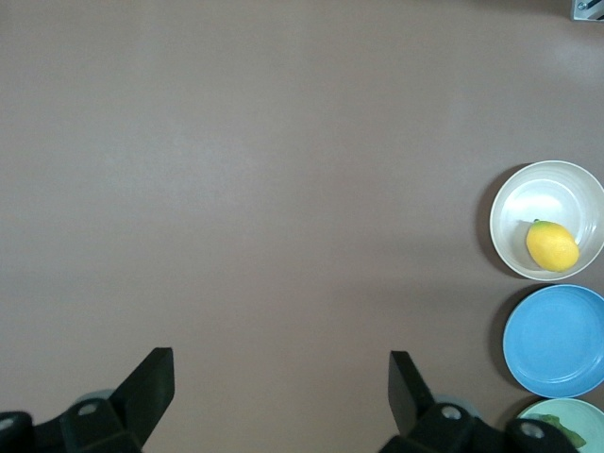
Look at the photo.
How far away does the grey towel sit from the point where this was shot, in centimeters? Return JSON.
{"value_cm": null}
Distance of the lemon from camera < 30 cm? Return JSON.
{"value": false}
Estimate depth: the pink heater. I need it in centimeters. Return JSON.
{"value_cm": null}
